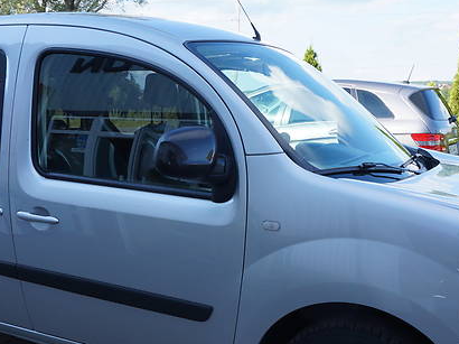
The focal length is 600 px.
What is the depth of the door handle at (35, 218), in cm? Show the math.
Edge pixels: (15, 215), (59, 222)
Physical size ~ 18.9 cm
Size in the image = sqrt((59 - 15)**2 + (222 - 215)**2) = 45 px
Distance from the camera = focal length * physical size / size in the image = 600 * 18.9 / 45 = 252.0 cm
